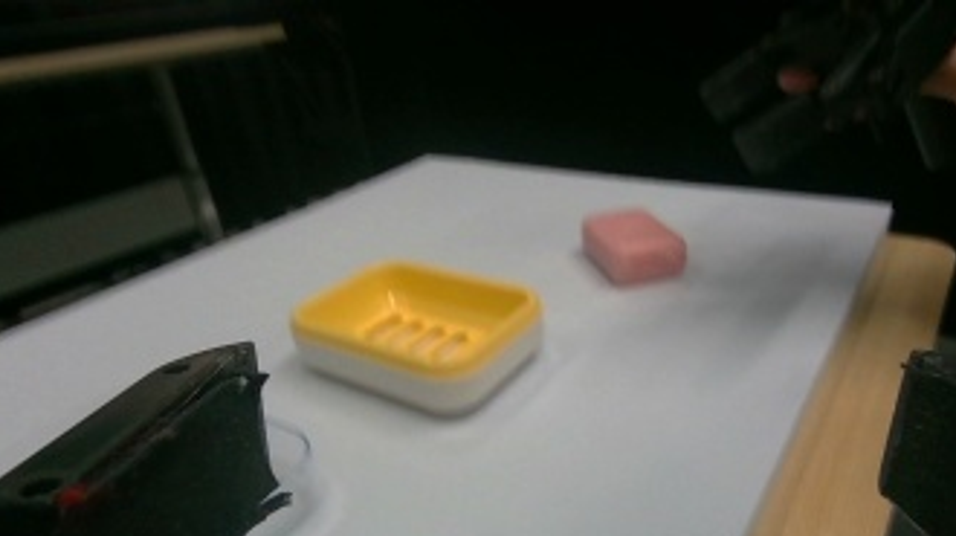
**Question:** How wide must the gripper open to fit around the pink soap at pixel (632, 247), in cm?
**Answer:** ~7.3 centimeters

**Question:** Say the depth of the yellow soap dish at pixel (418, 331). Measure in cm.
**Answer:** ~38.4 centimeters

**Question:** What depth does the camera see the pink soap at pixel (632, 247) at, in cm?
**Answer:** ~42.5 centimeters

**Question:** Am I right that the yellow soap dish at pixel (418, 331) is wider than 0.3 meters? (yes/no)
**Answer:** No

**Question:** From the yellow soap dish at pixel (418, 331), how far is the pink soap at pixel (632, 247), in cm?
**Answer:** ~15.5 centimeters

